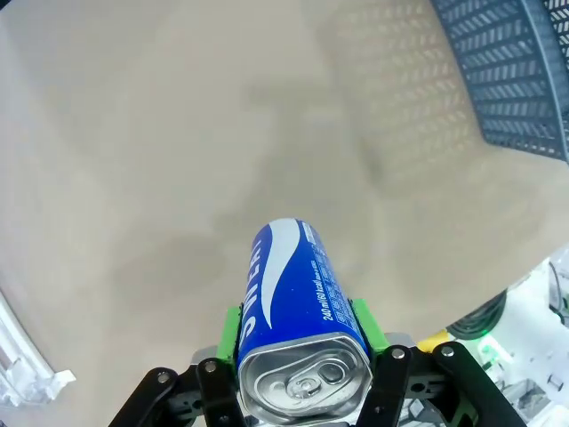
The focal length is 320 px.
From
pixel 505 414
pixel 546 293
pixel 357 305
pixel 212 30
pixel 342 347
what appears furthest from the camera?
pixel 546 293

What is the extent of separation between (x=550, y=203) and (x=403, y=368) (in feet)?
1.349

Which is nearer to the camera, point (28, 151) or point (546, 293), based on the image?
point (28, 151)

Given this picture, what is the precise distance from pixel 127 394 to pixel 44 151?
0.306 m

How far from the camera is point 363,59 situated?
27.0cm

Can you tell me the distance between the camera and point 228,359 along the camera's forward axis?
0.363ft

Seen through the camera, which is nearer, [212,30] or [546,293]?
[212,30]

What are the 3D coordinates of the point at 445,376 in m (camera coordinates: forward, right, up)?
(0.094, 0.053, -0.050)

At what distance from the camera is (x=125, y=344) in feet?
1.045

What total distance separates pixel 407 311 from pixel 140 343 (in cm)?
30.8

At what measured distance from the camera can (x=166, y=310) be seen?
0.312 meters

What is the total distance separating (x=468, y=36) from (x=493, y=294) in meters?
0.316

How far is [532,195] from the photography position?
33.1cm

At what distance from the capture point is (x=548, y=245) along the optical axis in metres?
0.356

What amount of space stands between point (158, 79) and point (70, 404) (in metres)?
0.443

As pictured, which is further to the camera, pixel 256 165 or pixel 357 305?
pixel 256 165

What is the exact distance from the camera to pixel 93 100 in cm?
24.9

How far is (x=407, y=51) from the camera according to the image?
0.271 metres

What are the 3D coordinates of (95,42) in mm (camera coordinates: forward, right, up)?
(233, -189, 182)

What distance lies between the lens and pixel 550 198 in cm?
33.7

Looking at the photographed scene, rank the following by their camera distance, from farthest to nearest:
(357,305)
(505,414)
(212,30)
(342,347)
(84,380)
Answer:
(84,380) → (212,30) → (357,305) → (342,347) → (505,414)

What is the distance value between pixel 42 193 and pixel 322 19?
0.330 meters

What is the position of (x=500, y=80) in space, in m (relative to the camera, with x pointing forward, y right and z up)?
(0.232, 0.195, 0.139)
